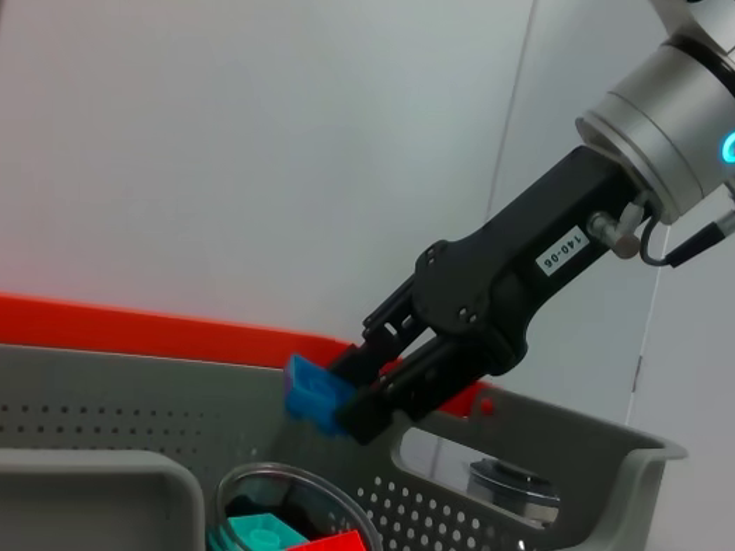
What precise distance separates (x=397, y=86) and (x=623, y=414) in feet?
1.828

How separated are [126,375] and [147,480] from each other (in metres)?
0.290

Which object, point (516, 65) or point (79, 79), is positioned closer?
point (79, 79)

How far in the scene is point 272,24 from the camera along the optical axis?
0.506 meters

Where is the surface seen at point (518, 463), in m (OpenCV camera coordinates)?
(0.079, 0.099, 0.451)

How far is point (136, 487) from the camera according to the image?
0.178 m

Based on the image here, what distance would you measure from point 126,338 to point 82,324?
0.027 metres

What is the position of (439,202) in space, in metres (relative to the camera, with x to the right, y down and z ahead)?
(0.055, -0.056, 0.650)

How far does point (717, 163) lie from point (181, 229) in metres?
0.287

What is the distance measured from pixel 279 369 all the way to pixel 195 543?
0.336 meters

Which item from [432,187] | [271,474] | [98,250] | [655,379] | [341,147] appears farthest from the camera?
[655,379]

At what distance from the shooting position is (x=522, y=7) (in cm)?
68.5

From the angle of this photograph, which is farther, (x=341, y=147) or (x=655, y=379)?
(x=655, y=379)

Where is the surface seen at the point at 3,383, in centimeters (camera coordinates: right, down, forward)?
(-17.3, 5.1, 41.2)

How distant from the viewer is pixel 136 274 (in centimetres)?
46.8

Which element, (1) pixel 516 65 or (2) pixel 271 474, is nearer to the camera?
(2) pixel 271 474

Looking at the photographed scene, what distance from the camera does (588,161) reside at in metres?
0.349

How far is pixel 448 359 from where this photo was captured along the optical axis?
1.189 ft

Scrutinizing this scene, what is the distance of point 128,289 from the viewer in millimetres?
466

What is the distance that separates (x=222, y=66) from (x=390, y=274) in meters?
0.206

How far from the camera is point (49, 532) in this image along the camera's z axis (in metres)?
0.170

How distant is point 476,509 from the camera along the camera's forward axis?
469 mm

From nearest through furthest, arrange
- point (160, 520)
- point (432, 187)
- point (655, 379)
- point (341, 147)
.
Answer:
point (160, 520) < point (341, 147) < point (432, 187) < point (655, 379)
